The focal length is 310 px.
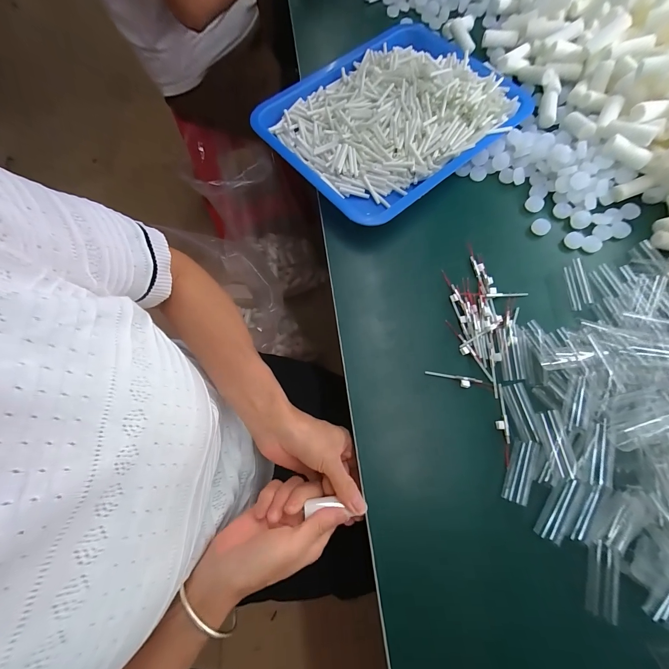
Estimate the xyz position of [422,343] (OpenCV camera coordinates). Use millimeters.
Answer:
(98, 10, 346)

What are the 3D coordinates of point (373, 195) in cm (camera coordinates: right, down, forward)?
(5.2, -18.6, 41.3)

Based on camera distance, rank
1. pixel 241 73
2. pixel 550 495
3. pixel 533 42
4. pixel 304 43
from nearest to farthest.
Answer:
pixel 550 495 < pixel 533 42 < pixel 241 73 < pixel 304 43

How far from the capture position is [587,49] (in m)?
0.446

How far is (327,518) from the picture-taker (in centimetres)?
28.1

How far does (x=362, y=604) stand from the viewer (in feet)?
2.809

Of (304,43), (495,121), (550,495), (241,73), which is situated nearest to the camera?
(550,495)

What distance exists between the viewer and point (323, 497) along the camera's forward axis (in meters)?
0.306

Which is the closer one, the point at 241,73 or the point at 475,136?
the point at 475,136

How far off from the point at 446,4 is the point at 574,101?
0.298 metres

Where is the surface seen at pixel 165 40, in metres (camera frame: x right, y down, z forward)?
(-0.351, -0.609, 0.641)

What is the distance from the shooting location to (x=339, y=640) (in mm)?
805

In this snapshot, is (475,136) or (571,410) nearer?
(571,410)

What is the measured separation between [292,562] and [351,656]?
0.816 m

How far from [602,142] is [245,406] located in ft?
1.815

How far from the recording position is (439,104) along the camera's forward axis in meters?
0.413

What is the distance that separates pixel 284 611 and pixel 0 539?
1.009m

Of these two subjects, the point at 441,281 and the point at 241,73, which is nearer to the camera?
the point at 441,281

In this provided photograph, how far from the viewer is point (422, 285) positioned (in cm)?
36.8

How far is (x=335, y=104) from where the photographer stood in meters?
0.453

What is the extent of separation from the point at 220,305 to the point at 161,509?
205mm

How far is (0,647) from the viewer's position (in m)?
0.148

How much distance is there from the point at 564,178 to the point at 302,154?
1.142ft
